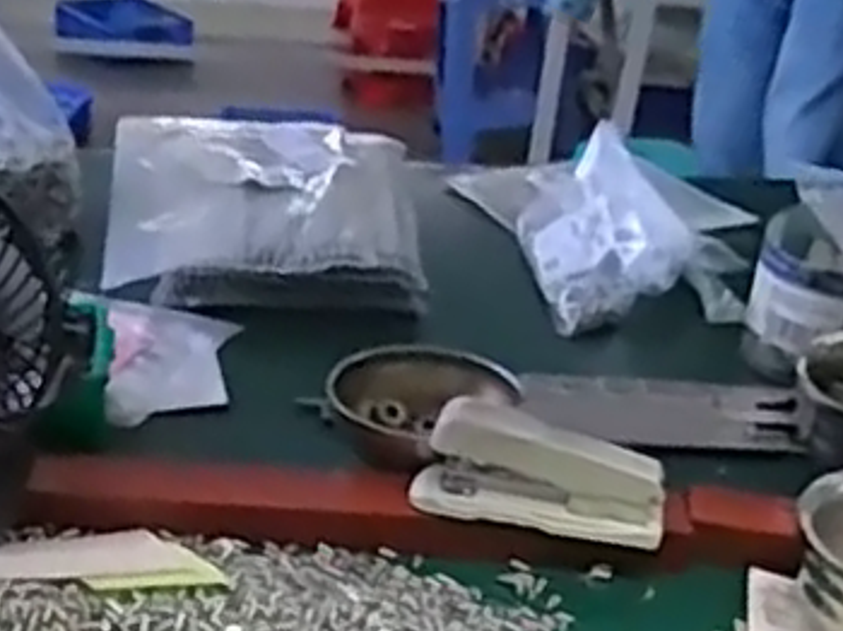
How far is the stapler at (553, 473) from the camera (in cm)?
70.1
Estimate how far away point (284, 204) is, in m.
1.05
